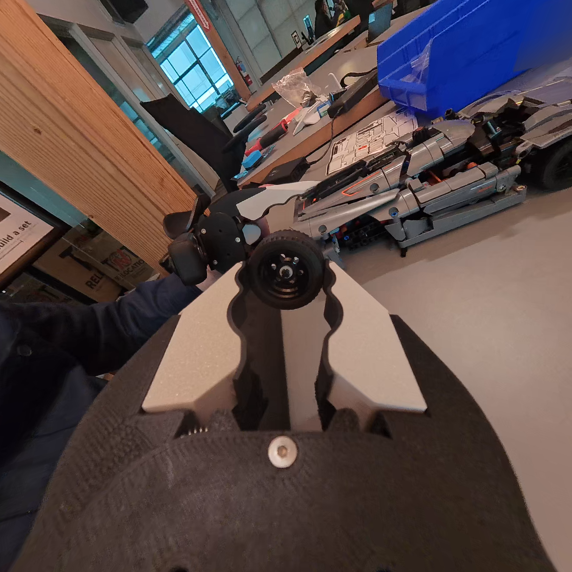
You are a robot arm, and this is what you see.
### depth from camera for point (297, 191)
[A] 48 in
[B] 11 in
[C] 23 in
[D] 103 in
[B] 11 in

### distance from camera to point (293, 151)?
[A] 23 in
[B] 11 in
[A] 23 in

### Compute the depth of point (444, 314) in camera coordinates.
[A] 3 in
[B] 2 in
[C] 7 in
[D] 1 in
[C] 7 in

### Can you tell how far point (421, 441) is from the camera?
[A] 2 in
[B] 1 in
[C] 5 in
[A] 2 in

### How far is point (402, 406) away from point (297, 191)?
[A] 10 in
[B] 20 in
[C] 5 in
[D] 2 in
[A] 10 in

